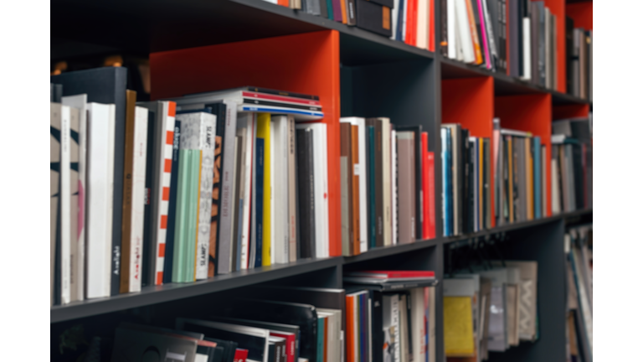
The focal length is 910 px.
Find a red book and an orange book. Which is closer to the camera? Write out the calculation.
Red book: pixel (424, 185), depth ≈ 222.0 cm
Orange book: pixel (354, 188), depth ≈ 192.4 cm
Comparison: 192.4 < 222.0
Closer to the camera: orange book
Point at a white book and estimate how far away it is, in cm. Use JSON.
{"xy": [81, 188], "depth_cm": 138.3}
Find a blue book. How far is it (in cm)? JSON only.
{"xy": [172, 206], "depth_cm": 153.3}
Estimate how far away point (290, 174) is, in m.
1.798
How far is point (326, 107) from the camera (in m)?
1.860
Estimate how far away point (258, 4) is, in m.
1.661
